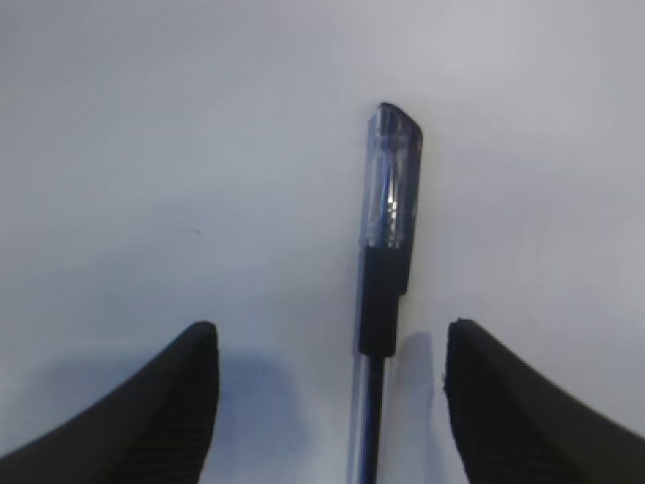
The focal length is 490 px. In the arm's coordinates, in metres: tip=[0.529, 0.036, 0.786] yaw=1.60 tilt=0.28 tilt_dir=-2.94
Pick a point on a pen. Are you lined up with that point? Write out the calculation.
Pen: at (382, 303)
Going straight down, the gripper lands at: (335, 331)
Error right in the image ≈ 0.012 m
Error up in the image ≈ 0.010 m
Image right, in the arm's axes = (cos(yaw), sin(yaw)) = (cos(1.60), sin(1.60)) = (-0.029, 1.000)
Image up, in the arm's axes = (-sin(yaw), cos(yaw)) = (-1.000, -0.029)
Move = error right · image right + error up · image up = 0.012 · (-0.029, 1.000) + 0.010 · (-1.000, -0.029) = (-0.010, 0.012) m
Goal = tip + move = (0.529, 0.036) + (-0.010, 0.012) = (0.519, 0.048) m
Distance to move = √((-0.010)² + 0.012²) = 0.016 m
Lined up (within 0.02 m)? 0.016 < 0.02, so yes
